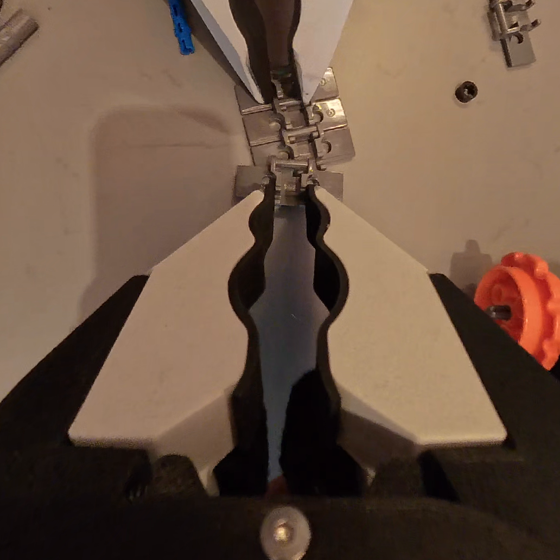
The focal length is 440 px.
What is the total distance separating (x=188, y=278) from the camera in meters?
0.09

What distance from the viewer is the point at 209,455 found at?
7.6cm

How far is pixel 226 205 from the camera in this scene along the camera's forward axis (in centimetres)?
15.8

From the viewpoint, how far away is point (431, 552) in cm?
5.1

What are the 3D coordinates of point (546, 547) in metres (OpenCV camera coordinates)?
(0.032, 0.031, 0.055)

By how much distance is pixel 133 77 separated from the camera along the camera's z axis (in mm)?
152

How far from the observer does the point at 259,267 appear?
0.10 m

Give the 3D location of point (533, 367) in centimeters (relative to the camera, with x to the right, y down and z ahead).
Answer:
(4.3, 1.4, 7.6)

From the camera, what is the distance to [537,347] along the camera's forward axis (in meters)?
0.13

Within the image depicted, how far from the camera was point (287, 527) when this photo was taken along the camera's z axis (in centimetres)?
5.6

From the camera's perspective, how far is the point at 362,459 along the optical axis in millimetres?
77
